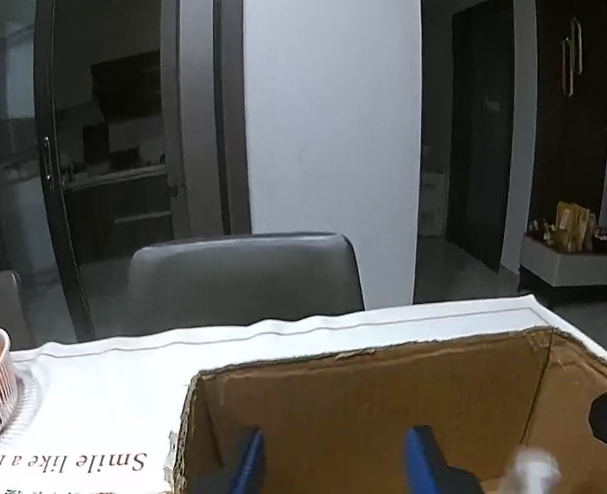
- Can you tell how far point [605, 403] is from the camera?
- Somewhere near 110 mm.
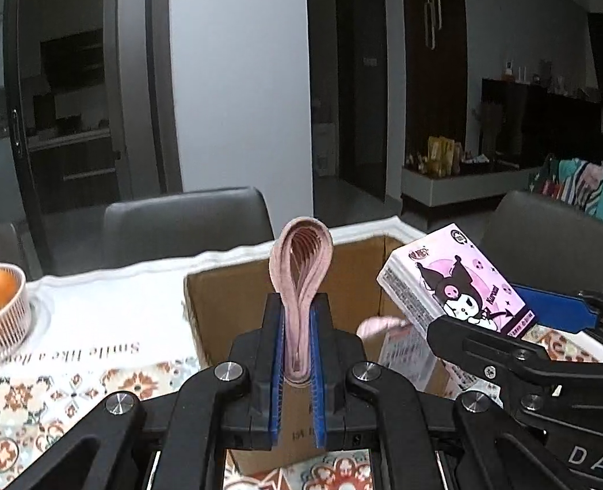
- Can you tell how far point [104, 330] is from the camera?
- Somewhere near 466 mm.
